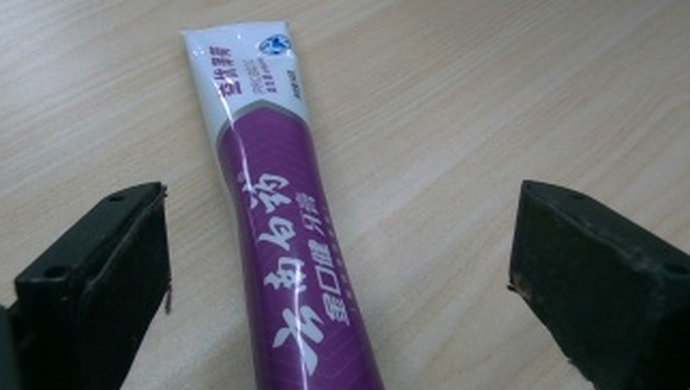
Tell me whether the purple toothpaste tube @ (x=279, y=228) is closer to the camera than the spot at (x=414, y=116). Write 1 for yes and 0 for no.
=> 1
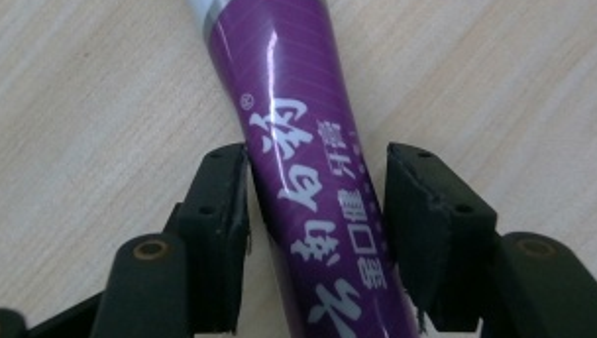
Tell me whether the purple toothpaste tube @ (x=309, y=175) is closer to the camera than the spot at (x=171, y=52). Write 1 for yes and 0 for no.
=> 1
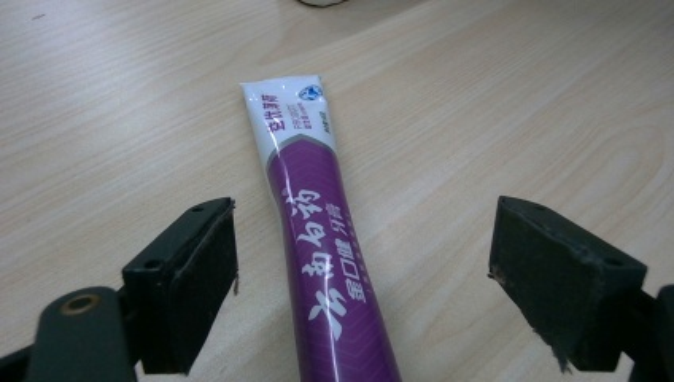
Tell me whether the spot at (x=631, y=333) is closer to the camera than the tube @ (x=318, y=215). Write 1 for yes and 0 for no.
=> 1
